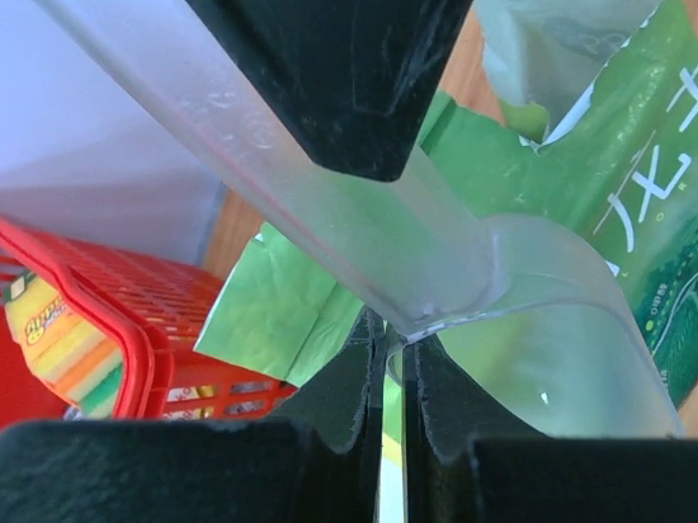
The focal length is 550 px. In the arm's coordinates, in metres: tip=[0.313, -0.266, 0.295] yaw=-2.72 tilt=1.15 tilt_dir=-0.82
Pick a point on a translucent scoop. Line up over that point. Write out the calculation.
Translucent scoop: at (496, 282)
Spot straight below the gripper: (631, 329)
Error right in the image ~ 0.031 m, ignoring height (the point only appears left of the landing spot because of the viewpoint)
Error up in the image ~ 0.007 m
Image right, in the arm's axes = (cos(yaw), sin(yaw)) = (cos(-2.72), sin(-2.72)) = (-0.912, -0.409)
Image up, in the arm's axes = (-sin(yaw), cos(yaw)) = (0.409, -0.912)
Move = error right * image right + error up * image up = 0.031 * (-0.912, -0.409) + 0.007 * (0.409, -0.912) = (-0.025, -0.019) m
New position = tip + move = (0.313, -0.266) + (-0.025, -0.019) = (0.288, -0.285) m
Length of the move = sqrt((-0.025)**2 + (-0.019)**2) = 0.031 m
Already lined up (within 0.02 m)? 0.031 >= 0.02, so no
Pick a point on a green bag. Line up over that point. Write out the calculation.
Green bag: at (621, 163)
Spot straight below the gripper: (631, 329)
Error right in the image ~ 0.044 m
Error up in the image ~ 0.054 m
Image right, in the arm's axes = (cos(yaw), sin(yaw)) = (cos(-2.72), sin(-2.72)) = (-0.912, -0.409)
Image up, in the arm's axes = (-sin(yaw), cos(yaw)) = (0.409, -0.912)
Move = error right * image right + error up * image up = 0.044 * (-0.912, -0.409) + 0.054 * (0.409, -0.912) = (-0.018, -0.067) m
New position = tip + move = (0.313, -0.266) + (-0.018, -0.067) = (0.295, -0.333) m
Length of the move = sqrt((-0.018)**2 + (-0.067)**2) = 0.069 m
Already lined up (within 0.02 m)? 0.069 >= 0.02, so no
